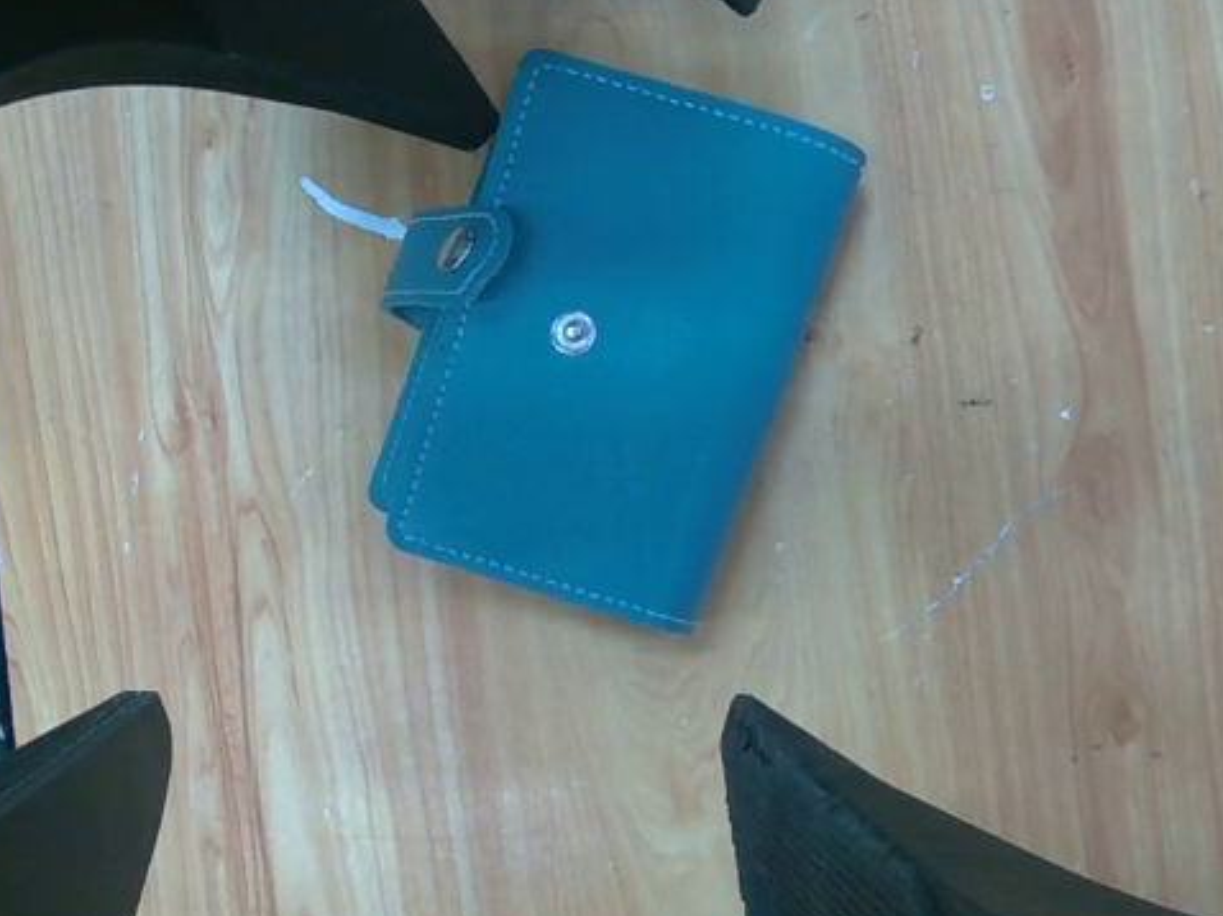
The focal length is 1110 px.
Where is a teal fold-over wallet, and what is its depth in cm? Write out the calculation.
Location: (602, 295)
Opposite edges: (507, 581), (671, 89)
Span in the image = sqrt((671 - 507)^2 + (581 - 89)^2) = 519 px
Real span ≈ 10.3 cm
Distance from the camera = focal length * real span / span in the image = 1110 * 10.3 / 519 = 22.0 cm
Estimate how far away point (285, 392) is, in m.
0.268
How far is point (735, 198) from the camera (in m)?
0.218
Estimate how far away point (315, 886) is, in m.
0.267
